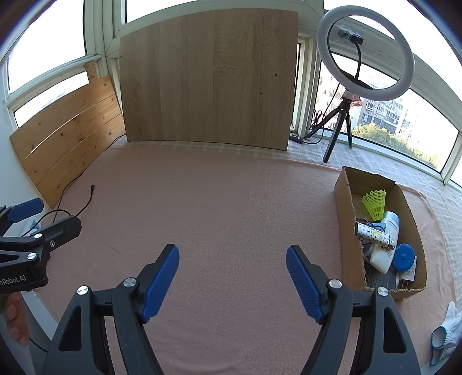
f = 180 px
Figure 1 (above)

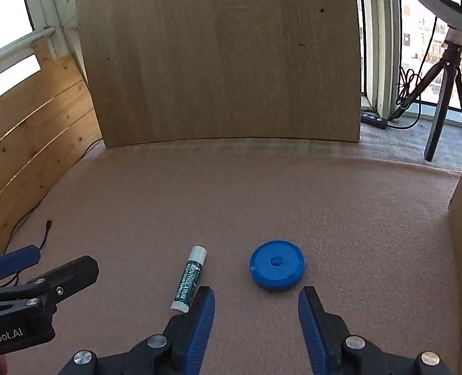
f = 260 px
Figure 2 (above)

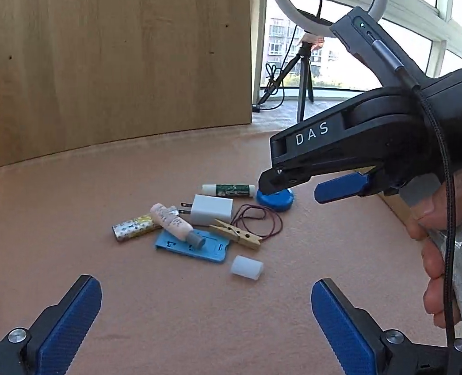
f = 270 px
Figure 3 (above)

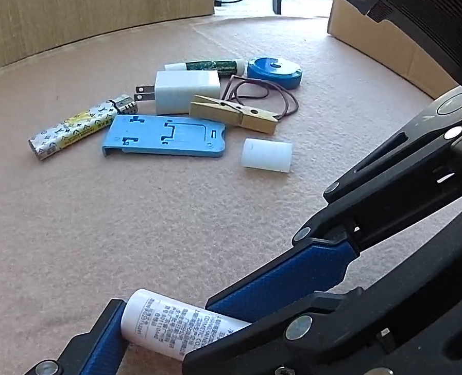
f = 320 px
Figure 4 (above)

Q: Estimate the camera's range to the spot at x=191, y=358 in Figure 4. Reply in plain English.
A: Somewhere near 8.4 cm.
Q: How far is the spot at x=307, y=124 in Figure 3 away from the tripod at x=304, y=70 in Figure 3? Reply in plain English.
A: Roughly 50.9 cm in a straight line.
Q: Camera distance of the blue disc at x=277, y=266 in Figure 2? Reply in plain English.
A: I'd say 21.2 cm.
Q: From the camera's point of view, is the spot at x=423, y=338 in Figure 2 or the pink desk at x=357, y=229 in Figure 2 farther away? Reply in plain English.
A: Probably the pink desk at x=357, y=229 in Figure 2.
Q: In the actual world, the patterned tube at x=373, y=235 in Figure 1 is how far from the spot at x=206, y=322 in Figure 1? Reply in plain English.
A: It's about 26.2 cm.
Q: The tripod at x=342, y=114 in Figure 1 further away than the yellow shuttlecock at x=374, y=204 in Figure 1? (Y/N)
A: Y
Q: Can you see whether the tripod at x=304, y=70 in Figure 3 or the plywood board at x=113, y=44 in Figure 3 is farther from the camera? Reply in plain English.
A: The tripod, by depth.
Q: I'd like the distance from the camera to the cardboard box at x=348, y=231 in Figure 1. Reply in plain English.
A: 24.7 cm or so.
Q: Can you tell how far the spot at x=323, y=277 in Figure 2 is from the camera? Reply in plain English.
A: That's 20.6 cm.
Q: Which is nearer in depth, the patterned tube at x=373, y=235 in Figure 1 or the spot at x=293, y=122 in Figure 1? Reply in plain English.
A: I'd say the patterned tube at x=373, y=235 in Figure 1.
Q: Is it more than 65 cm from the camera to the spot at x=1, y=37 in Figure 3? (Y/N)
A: N
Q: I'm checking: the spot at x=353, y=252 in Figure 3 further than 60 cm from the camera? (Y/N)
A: N
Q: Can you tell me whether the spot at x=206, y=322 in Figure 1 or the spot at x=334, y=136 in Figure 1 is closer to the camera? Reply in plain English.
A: The spot at x=206, y=322 in Figure 1 is nearer.
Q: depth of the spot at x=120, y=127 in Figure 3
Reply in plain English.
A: 47.2 cm from the camera.
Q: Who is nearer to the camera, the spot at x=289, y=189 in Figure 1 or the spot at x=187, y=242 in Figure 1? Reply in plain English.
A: The spot at x=187, y=242 in Figure 1 is nearer.
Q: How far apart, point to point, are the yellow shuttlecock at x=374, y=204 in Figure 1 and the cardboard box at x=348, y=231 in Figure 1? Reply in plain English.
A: Roughly 10.8 cm in a straight line.
